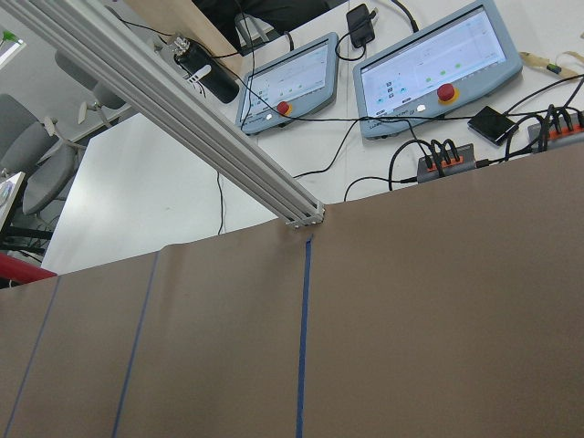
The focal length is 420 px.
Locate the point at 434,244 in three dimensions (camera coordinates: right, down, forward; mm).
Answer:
(190, 36, 565)

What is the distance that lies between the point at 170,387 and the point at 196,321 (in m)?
0.117

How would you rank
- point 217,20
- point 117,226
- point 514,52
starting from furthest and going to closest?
point 217,20, point 117,226, point 514,52

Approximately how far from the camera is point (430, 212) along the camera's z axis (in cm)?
59.0

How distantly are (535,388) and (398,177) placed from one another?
0.424 metres

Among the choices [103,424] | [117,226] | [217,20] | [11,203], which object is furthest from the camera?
[11,203]

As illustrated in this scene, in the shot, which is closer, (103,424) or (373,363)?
(373,363)

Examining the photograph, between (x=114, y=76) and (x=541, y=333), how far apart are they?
53.1 cm

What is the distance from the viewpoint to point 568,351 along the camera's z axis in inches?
16.95

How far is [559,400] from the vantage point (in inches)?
16.43

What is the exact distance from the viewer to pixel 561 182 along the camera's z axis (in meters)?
0.507

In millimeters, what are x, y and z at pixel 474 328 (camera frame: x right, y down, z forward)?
(211, 129, 493)

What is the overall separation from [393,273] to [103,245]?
3.281 ft

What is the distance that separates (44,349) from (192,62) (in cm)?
81.2

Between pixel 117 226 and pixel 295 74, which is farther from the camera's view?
pixel 117 226

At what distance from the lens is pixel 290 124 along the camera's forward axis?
1023mm

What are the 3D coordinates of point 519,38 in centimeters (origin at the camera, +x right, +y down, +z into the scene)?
(40.7, -32.1, 75.5)

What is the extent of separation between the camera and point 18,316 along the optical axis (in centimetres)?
117.2

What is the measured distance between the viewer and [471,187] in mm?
571

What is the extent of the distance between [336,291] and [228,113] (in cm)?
76.0

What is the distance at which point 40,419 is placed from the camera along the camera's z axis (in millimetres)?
903

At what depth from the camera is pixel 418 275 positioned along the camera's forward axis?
560 millimetres

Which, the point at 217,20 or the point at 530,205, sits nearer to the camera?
the point at 530,205
